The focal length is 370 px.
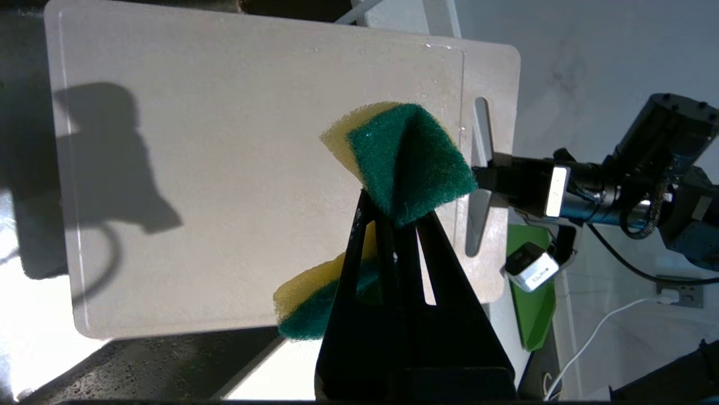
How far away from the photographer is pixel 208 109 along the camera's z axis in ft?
0.904

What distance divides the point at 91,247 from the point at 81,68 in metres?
0.130

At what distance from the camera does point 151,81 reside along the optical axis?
272 millimetres

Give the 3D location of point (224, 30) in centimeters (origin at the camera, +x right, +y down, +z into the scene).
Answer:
(-10.4, -13.7, 28.2)

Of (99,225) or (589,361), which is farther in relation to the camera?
(589,361)

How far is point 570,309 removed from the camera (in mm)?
1080

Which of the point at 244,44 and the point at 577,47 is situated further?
the point at 577,47

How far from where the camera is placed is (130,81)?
0.269 m

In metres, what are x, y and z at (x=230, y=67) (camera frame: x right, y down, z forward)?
(-0.100, -0.109, 0.283)

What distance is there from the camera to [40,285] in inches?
15.50

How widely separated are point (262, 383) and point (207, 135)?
0.756 ft

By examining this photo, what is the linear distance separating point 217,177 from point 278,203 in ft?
0.165

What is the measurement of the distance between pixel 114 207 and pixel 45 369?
257 mm

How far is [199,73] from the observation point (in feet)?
0.911

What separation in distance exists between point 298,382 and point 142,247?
0.671 ft

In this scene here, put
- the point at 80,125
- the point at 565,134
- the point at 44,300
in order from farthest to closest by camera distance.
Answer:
the point at 565,134, the point at 44,300, the point at 80,125

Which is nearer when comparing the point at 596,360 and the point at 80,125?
the point at 80,125

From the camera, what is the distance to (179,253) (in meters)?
0.294

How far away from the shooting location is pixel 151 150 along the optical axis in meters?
0.270

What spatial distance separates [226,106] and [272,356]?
23.4 centimetres

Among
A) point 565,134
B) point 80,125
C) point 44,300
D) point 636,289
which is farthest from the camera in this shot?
point 636,289

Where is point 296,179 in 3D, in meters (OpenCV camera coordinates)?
(-0.051, -0.024, 0.299)

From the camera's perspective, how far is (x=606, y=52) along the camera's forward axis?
0.495 m
